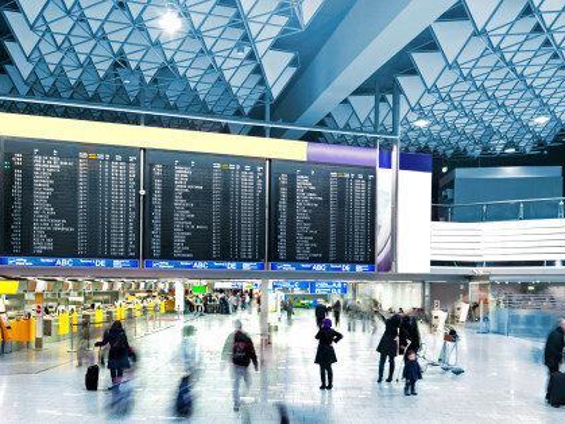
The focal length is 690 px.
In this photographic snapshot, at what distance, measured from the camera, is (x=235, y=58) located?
2136 cm

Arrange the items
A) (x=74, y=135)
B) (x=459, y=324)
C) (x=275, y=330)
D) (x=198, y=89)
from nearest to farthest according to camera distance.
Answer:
(x=74, y=135), (x=198, y=89), (x=275, y=330), (x=459, y=324)

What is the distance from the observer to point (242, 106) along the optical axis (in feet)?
84.3

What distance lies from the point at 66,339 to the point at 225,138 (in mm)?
15826

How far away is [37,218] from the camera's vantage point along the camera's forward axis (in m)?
13.1

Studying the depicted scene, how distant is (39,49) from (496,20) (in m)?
13.1

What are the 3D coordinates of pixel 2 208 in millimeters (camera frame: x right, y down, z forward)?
(-5364, -65, 12873)

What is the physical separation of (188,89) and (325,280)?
43.5 ft

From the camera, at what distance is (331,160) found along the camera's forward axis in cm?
1573

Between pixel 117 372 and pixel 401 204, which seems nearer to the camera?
pixel 117 372

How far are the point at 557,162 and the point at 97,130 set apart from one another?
32.1m

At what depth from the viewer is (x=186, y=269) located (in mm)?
14116

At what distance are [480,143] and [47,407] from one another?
103ft

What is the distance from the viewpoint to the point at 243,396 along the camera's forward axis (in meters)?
12.7

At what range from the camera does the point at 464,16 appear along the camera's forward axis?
65.2 feet

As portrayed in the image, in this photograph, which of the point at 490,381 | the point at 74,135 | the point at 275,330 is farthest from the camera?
the point at 275,330

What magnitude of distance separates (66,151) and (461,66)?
1404 centimetres

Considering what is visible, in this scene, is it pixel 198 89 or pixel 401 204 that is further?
pixel 198 89

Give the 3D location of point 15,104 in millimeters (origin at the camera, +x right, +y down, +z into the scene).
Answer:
(-12079, -4853, 30483)

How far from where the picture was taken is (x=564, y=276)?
1002 inches

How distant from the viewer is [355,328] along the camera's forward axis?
34.5 metres

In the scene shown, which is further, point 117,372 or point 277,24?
point 277,24

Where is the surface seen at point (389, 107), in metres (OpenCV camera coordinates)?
(4.69, -4.61, 30.51)
